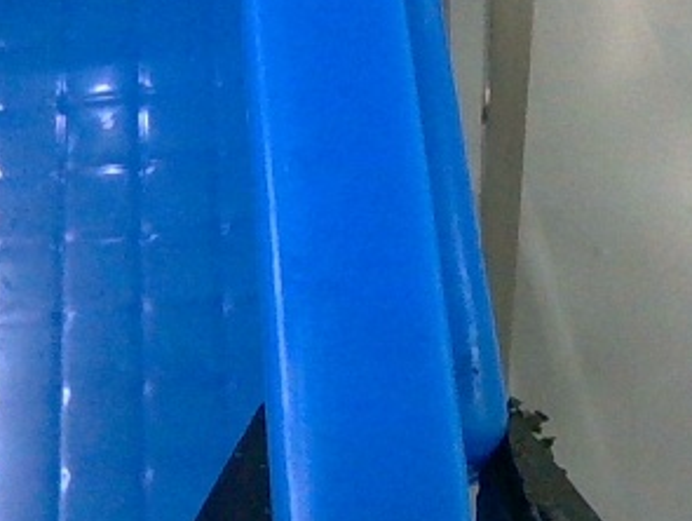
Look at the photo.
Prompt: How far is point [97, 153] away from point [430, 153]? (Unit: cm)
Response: 19.4 cm.

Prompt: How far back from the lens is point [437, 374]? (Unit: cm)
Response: 7.6 cm.

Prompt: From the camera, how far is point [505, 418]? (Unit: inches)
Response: 3.3 in.

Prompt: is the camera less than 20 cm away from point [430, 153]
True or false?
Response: True.

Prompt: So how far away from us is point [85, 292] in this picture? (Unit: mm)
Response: 247 mm.

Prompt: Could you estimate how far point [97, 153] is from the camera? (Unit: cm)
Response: 26.1 cm.

